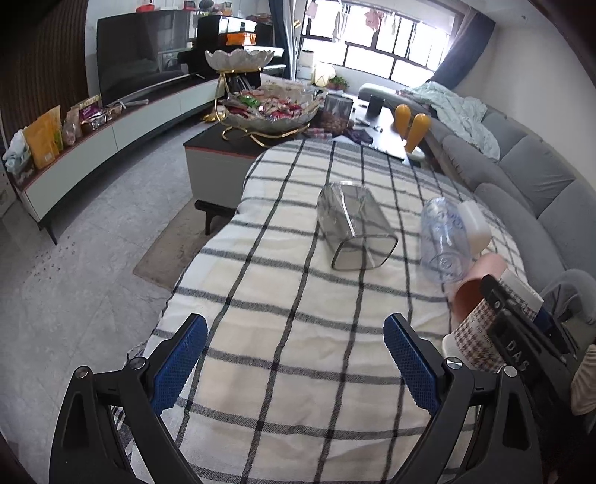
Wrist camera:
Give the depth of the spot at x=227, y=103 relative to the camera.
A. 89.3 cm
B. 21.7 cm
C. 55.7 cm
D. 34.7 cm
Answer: C
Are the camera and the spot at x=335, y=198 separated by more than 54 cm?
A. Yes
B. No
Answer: B
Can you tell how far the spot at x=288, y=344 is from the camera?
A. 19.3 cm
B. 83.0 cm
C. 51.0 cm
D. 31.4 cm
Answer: A
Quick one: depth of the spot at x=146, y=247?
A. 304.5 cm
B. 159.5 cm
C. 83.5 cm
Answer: C
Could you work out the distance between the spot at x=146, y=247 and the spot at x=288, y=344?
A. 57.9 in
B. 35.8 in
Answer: B
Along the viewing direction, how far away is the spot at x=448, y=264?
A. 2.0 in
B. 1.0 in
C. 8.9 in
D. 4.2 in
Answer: C
